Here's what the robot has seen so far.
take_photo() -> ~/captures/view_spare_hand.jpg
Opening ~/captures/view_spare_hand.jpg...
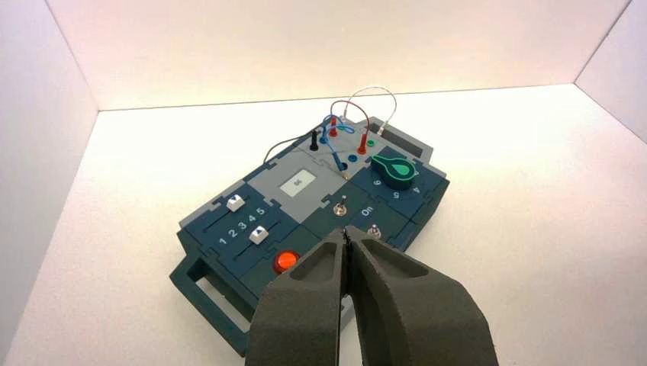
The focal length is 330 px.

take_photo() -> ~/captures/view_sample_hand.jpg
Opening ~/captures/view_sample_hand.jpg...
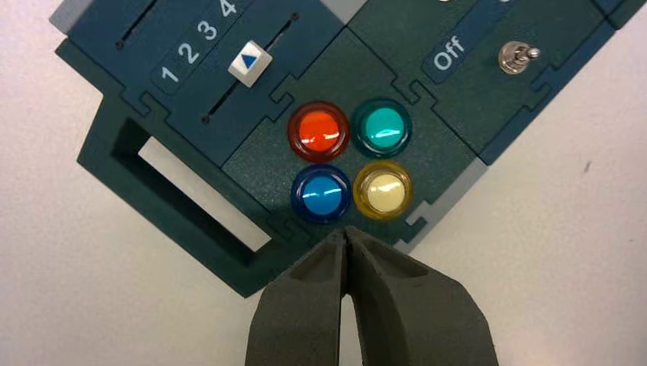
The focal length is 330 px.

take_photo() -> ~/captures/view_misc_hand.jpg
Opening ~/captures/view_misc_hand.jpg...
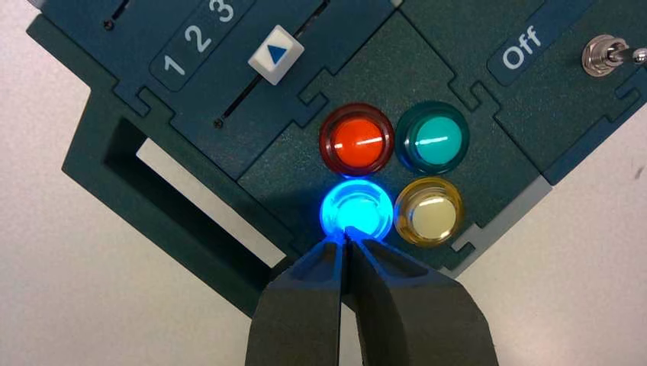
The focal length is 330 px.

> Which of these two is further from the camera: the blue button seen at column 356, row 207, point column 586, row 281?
point column 586, row 281
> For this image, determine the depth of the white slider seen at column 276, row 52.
approximately 123 millimetres
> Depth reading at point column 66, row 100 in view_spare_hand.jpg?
approximately 549 millimetres
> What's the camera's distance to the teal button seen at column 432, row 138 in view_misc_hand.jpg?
approximately 139 millimetres
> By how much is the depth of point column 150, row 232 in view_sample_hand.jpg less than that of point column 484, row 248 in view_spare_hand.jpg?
234 millimetres
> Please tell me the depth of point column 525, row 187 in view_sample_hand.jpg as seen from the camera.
approximately 276 millimetres
